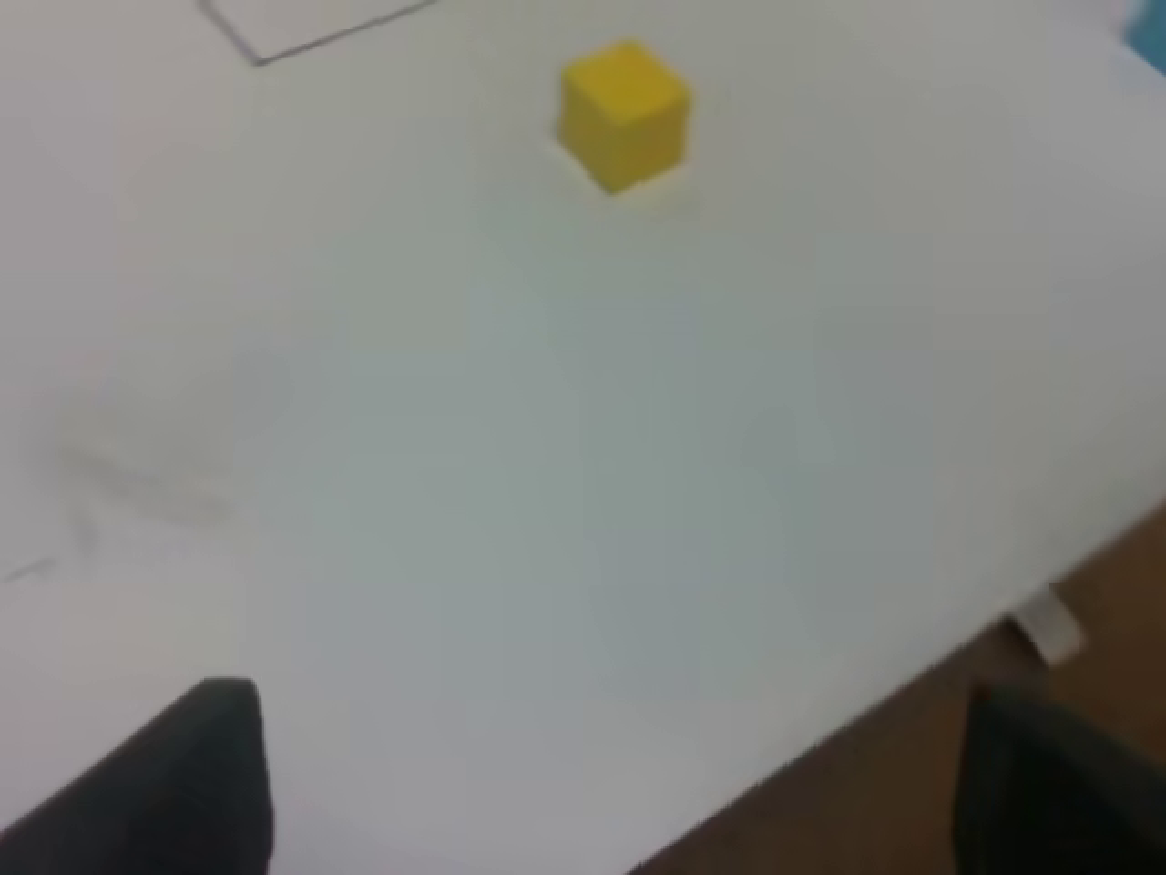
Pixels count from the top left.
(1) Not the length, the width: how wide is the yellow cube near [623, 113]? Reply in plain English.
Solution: Something like 2 inches.
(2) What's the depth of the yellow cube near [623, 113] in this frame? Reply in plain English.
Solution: Approximately 18 inches.
